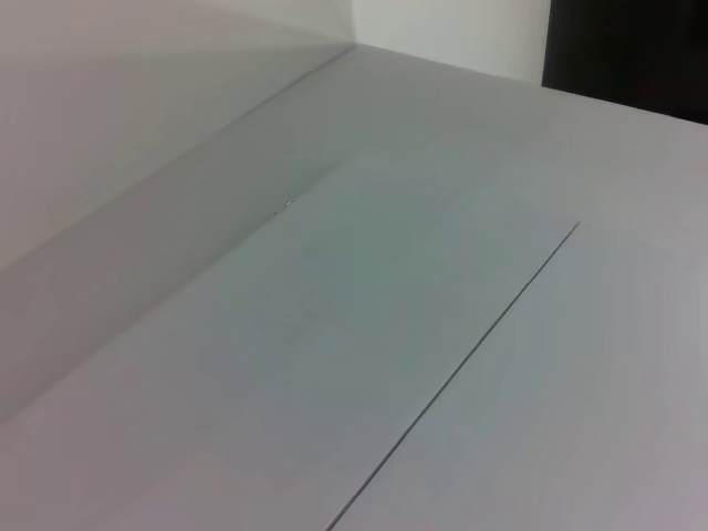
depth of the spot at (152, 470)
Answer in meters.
0.721 m.

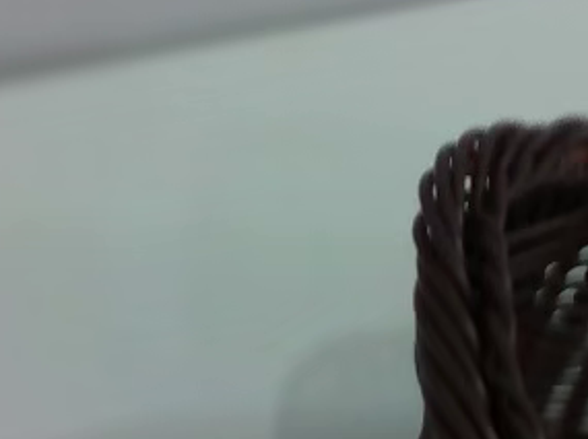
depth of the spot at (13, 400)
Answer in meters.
0.373 m.

